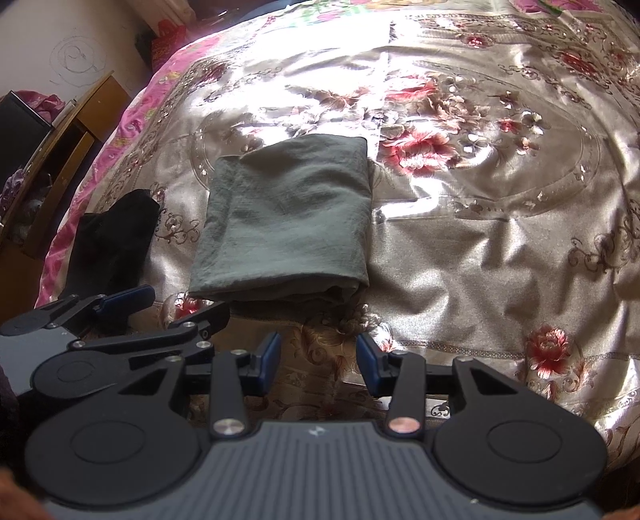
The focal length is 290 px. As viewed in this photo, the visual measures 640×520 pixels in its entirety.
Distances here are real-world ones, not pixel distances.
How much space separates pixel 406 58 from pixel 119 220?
62.6cm

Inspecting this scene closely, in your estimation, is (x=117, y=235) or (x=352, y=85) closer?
(x=117, y=235)

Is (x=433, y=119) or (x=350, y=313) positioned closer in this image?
(x=350, y=313)

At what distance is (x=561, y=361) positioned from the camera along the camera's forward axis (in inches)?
8.03

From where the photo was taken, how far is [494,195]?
301 mm

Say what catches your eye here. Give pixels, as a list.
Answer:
- wooden cabinet (63, 159)

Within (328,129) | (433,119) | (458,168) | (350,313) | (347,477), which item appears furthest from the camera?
(328,129)

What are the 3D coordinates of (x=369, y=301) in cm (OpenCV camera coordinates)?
(5.2, 3.1, 28.7)

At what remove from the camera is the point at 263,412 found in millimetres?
274

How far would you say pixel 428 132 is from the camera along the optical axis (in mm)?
371

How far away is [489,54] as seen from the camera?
1.419 feet

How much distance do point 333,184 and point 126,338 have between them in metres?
0.262

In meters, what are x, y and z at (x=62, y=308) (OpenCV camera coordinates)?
(-0.177, 0.027, 0.150)

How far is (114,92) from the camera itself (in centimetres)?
110.0

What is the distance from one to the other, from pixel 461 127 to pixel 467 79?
0.490 feet

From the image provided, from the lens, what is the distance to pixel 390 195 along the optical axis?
33.5 centimetres

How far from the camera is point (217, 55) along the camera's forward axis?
2.609 feet

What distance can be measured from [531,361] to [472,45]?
0.653 meters
